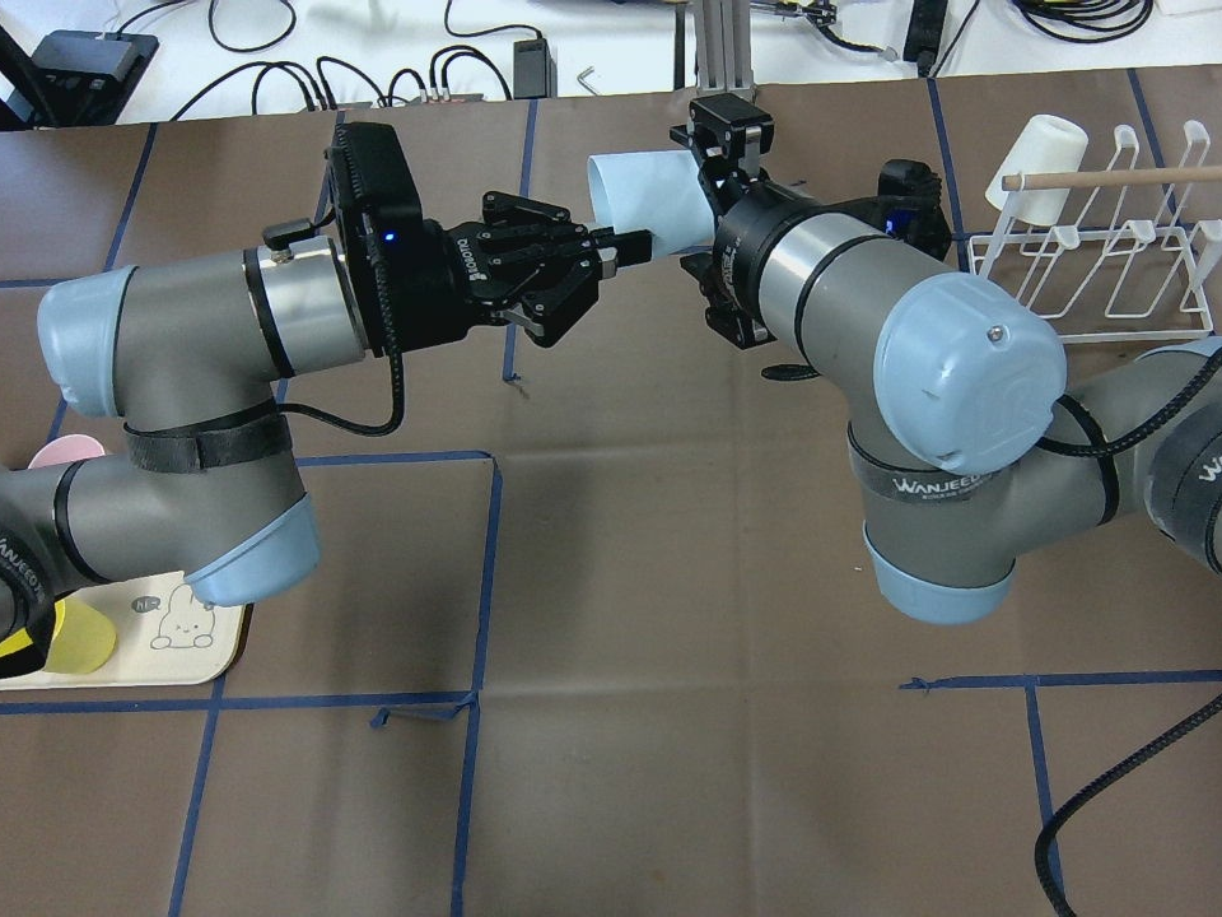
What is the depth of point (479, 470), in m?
0.893
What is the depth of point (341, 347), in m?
0.506
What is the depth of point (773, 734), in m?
0.769
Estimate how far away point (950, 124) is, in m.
1.038
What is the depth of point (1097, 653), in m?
0.780
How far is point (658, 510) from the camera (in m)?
0.863
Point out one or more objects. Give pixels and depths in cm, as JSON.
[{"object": "white ikea cup", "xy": [1048, 144], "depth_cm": 81.9}, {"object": "black power adapter", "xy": [533, 68], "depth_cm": 120.7}, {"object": "white wire cup rack", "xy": [1136, 255], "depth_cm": 94.7}]
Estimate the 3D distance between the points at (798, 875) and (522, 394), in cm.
52.9
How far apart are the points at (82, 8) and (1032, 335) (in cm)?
158.5
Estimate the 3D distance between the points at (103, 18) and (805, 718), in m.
1.421
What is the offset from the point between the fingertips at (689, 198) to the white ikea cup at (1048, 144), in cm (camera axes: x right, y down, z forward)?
32.3, -11.0, 20.7
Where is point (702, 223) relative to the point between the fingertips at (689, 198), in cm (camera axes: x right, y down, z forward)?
0.9, 2.2, -1.6
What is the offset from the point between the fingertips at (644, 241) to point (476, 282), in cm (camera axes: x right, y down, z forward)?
-9.5, 3.7, -5.4
